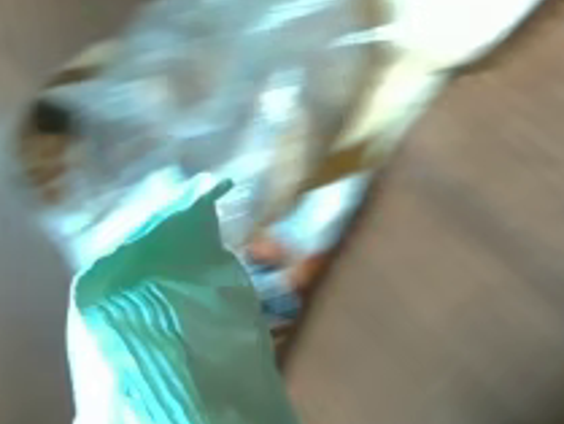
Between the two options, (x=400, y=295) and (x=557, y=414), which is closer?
(x=557, y=414)

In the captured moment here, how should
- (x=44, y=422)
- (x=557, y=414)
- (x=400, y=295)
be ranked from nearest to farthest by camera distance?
(x=557, y=414) → (x=400, y=295) → (x=44, y=422)

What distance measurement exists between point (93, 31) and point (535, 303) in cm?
24.5

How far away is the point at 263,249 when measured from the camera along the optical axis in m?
0.248

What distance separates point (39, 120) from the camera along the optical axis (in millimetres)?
317

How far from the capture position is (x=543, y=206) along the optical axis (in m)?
0.214

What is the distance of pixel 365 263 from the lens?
0.828 ft

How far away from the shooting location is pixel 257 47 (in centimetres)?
24.2

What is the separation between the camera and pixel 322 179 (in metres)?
0.246

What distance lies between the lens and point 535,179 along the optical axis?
0.217 meters

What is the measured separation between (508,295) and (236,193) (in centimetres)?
7.8

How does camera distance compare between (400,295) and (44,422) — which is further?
(44,422)

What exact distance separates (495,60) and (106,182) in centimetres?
13.1

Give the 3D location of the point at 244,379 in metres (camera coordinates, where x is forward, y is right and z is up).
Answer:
(0.088, -0.004, -0.017)

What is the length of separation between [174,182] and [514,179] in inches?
3.90

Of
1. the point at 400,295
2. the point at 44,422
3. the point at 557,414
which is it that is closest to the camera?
the point at 557,414

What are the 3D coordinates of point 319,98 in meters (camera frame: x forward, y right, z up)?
(0.240, 0.010, 0.030)

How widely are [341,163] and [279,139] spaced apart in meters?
0.019

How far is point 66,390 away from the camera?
36.5 centimetres

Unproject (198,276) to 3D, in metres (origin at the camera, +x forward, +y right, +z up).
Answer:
(0.095, -0.009, -0.007)

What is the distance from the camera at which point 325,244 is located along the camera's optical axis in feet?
0.822

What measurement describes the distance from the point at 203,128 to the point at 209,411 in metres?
0.183
